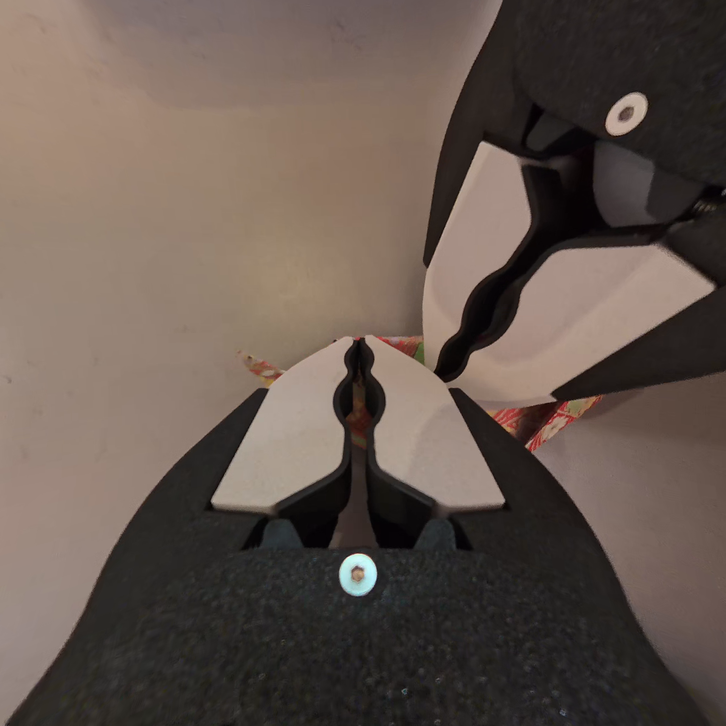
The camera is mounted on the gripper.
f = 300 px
Operator: Find the distance between the spot at pixel (168, 393) and the camera. (Unit: mm) A rough figure will do.
Robot: 154 mm.
Operator: Tell me the depth offset from the red flower-patterned paper at (550, 422) to the spot at pixel (40, 660). (Unit: mm) A rough figure will do.
Robot: 26 mm.
Operator: What's the depth to the spot at pixel (682, 373)? (Unit: mm) A rough figure will do.
Robot: 61 mm.
Operator: depth from camera for the spot at pixel (309, 115)
(Unit: mm) A rough figure will do.
Robot: 147 mm.
Operator: What is the Euclidean distance between the red flower-patterned paper at (550, 422) and the spot at pixel (557, 440)? (Unit: mm) A rough figure will do.
Robot: 13 mm.
Operator: Check whether the distance from the camera to the spot at pixel (329, 295) exceeds 80 mm. Reply YES or NO.
Robot: YES.
